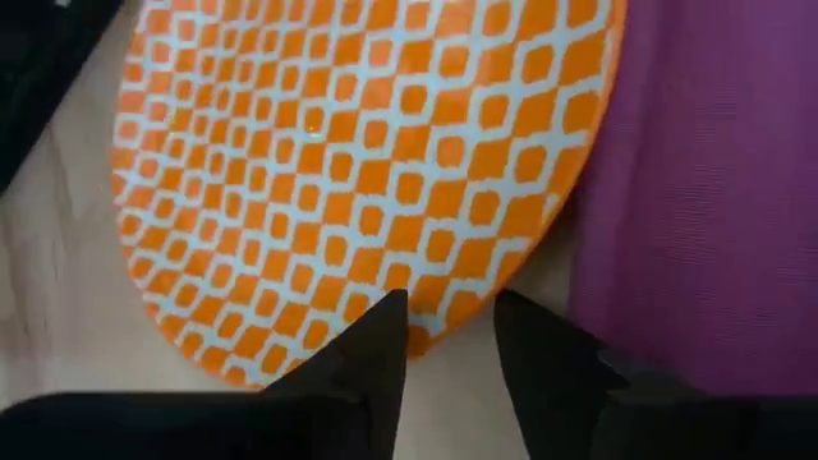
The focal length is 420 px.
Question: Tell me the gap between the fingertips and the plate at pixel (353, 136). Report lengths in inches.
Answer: 2.6 inches

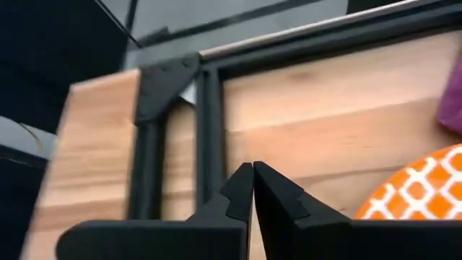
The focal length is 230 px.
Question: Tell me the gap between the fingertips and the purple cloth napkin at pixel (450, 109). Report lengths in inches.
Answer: 5.8 inches

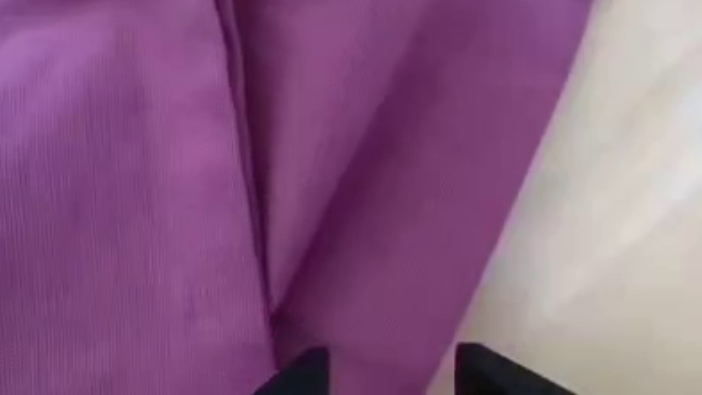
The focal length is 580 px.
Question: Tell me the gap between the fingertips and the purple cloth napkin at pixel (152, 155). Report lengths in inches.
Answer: 3.0 inches

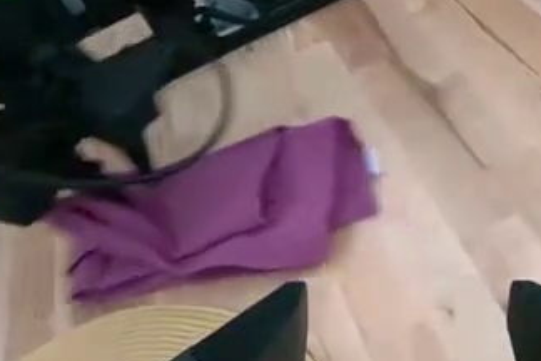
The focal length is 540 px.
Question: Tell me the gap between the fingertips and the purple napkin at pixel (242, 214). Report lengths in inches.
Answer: 12.8 inches

